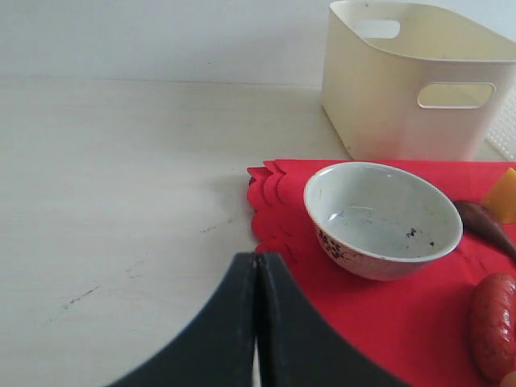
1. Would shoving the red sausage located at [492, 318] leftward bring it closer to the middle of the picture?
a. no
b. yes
b
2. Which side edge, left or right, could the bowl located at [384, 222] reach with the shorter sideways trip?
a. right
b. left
a
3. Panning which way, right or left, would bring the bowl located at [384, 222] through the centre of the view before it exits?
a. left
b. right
b
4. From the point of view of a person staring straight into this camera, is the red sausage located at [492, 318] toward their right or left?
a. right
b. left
b
